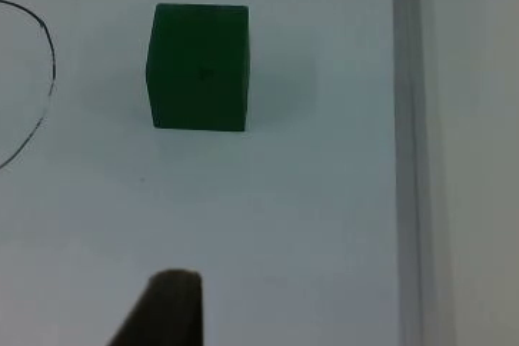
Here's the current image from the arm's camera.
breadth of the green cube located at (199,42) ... 5.0 centimeters
